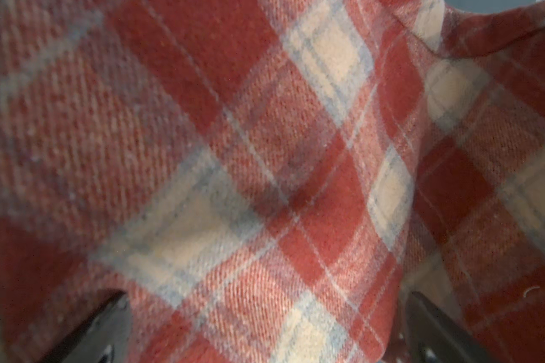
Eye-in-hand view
measured fingertip distance to the cloth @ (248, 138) (centimeters) = 6.3
